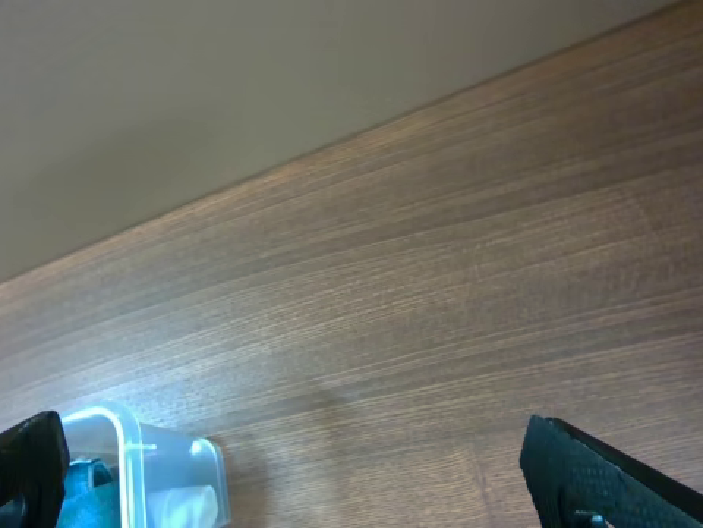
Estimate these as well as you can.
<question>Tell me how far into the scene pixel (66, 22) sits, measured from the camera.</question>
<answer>27.5 centimeters</answer>
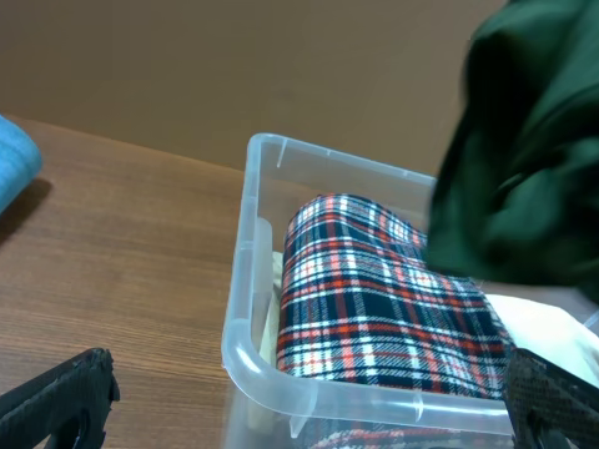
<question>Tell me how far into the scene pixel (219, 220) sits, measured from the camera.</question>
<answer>47.7 centimeters</answer>
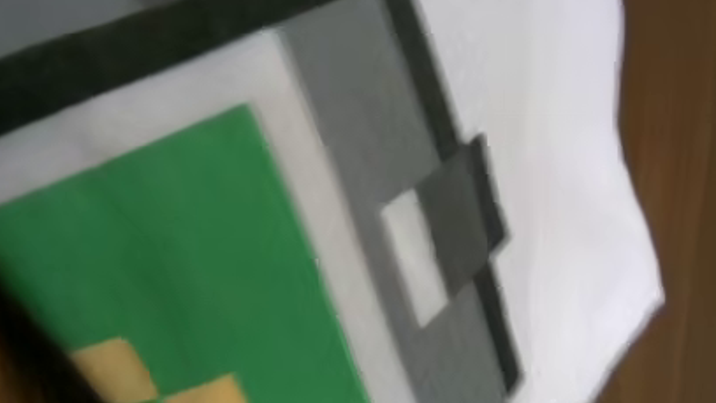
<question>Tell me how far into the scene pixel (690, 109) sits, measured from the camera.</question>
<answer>38.9 centimeters</answer>
